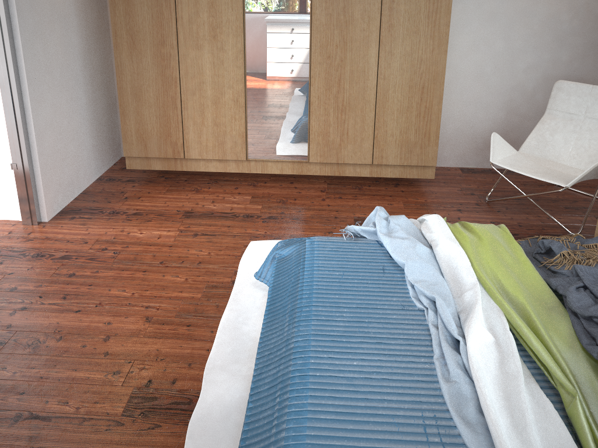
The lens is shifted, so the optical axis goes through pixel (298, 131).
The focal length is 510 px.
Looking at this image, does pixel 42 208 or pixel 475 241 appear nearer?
pixel 475 241

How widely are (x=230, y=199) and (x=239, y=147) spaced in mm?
363

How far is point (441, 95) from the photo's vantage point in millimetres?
3358

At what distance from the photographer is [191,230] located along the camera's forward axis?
10.1 ft

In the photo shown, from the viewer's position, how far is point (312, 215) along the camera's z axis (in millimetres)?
3269

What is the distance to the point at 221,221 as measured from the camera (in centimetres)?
317

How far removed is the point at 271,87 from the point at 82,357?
1.95m

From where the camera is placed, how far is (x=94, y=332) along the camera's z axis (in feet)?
7.16

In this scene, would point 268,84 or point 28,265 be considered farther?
point 268,84

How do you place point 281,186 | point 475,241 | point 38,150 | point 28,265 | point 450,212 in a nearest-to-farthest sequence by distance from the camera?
point 475,241 → point 28,265 → point 38,150 → point 450,212 → point 281,186

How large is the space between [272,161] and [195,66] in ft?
2.77

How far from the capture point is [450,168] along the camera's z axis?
410cm

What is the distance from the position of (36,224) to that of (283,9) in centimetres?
203

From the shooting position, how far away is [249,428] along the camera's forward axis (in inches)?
58.2

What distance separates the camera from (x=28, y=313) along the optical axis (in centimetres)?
230

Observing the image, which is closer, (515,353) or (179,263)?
(515,353)

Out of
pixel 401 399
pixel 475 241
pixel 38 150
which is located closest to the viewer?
pixel 401 399

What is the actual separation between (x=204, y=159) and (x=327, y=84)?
104cm

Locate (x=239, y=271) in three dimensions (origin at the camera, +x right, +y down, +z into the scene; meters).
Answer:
(-0.31, 0.72, 2.63)

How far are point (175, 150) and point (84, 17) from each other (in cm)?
112

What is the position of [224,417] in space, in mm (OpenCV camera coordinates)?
(-255, 980, 1746)

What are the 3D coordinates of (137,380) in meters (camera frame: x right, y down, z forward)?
(-0.61, 0.94, 1.93)

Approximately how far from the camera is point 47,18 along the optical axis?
3.08m
